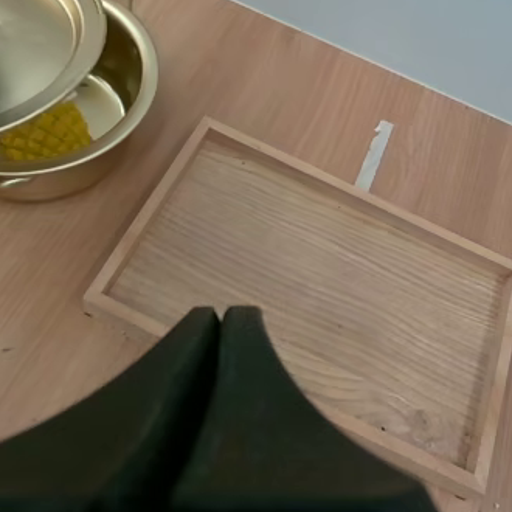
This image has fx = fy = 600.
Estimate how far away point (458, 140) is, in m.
0.513
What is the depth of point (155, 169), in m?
0.440
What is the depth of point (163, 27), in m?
0.514
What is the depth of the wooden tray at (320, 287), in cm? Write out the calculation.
Physical size ~ 26.1 cm
Edges: (144, 204), (505, 388)
Apparent size = sqrt((505 - 144)**2 + (388 - 204)**2) = 405 px
Depth = focal length * physical size / apparent size = 600 * 26.1 / 405 = 38.7 cm
